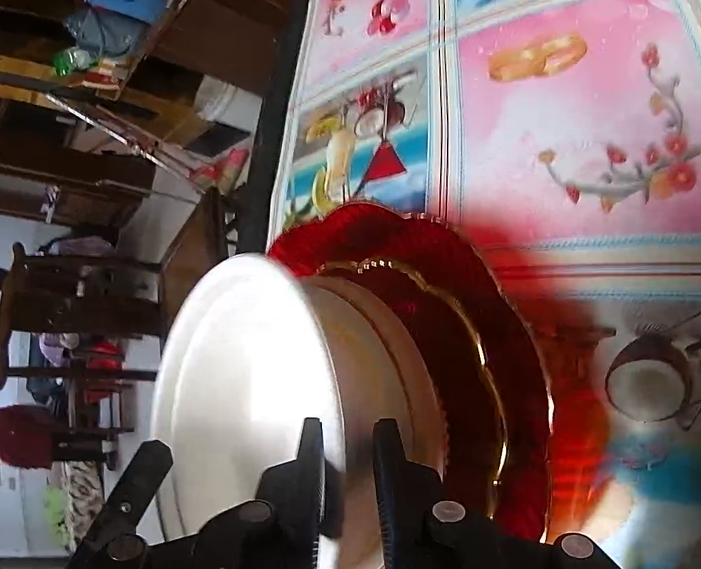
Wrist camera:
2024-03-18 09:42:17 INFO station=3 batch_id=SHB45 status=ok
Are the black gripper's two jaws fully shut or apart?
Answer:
Slightly apart
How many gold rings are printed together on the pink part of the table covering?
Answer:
There are two gold rings printed there.
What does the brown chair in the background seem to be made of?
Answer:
Dark wood
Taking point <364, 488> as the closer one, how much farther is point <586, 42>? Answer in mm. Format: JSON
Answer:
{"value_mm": 48}
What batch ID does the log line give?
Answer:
The batch ID in the log line is SHB45.
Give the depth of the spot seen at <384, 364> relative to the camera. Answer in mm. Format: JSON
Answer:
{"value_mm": 131}
